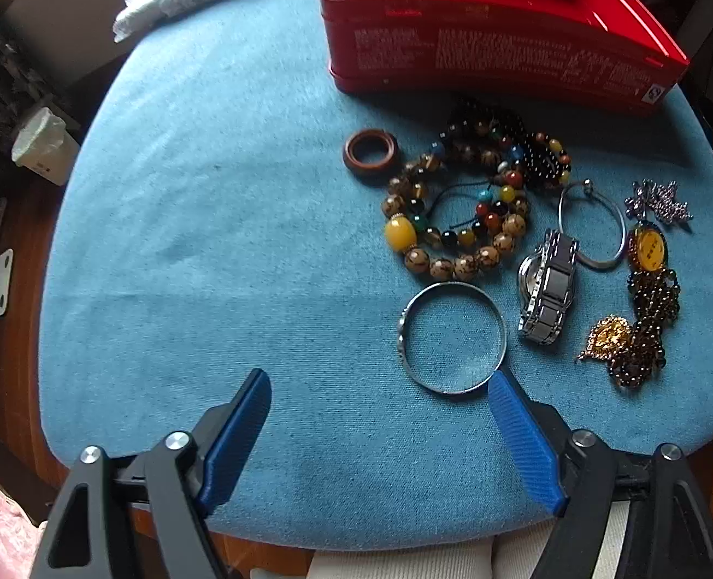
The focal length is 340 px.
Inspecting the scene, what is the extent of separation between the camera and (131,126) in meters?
0.207

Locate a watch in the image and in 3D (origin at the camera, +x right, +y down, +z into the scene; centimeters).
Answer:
(546, 294), at (8.3, 0.3, 13.0)

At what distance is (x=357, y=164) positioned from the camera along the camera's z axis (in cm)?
16.4

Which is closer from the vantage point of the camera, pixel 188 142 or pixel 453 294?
pixel 453 294

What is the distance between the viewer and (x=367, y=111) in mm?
180

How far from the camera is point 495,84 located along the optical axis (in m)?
0.167

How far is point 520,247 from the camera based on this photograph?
0.151m

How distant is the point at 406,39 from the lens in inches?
5.55

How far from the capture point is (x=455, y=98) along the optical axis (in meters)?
0.176

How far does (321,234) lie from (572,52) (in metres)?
0.184

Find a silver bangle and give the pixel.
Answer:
[453, 338]

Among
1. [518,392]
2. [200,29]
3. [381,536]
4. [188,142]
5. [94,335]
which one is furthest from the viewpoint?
[200,29]

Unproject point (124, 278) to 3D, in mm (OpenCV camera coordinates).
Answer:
(-144, -6, 172)

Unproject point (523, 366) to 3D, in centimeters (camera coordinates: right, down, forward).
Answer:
(7.6, 3.6, 13.7)

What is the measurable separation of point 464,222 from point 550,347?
0.074 meters

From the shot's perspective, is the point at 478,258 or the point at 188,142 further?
the point at 188,142

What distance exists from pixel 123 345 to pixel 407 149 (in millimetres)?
198

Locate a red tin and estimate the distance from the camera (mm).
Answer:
(489, 52), 143 mm

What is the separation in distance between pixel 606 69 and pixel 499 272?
15.9 cm

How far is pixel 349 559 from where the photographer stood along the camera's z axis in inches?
6.37
